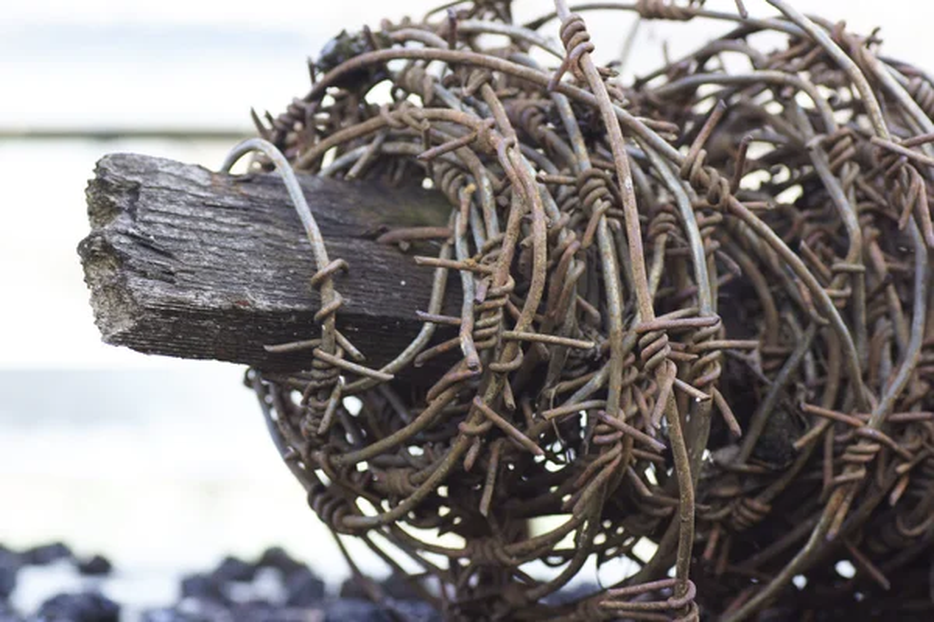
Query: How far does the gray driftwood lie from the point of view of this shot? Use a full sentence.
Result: The range from the camera to the gray driftwood is 699 millimeters.
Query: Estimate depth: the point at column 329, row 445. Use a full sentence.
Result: The camera's distance to the point at column 329, row 445 comes out to 743 millimeters.
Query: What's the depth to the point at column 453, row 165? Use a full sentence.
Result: From the viewpoint of this photo, the point at column 453, row 165 is 743 millimeters away.
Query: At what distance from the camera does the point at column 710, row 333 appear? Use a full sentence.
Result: The distance from the camera to the point at column 710, row 333 is 686 millimeters.
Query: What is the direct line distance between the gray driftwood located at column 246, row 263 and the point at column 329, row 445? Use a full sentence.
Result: The gray driftwood located at column 246, row 263 and the point at column 329, row 445 are 87 millimeters apart.
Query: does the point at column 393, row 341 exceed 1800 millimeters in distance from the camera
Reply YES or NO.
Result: NO
